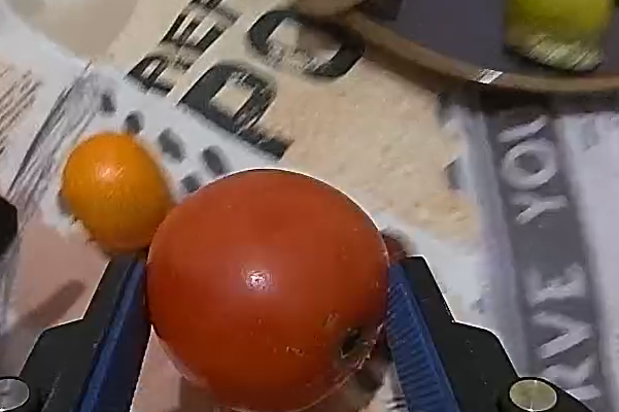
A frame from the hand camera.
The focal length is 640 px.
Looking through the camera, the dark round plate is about 21.5 centimeters away.
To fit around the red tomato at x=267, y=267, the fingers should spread 4.5 centimeters.
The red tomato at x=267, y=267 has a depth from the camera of 10.6 centimeters.
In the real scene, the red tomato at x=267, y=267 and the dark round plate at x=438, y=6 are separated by 14.0 centimeters, point to point.
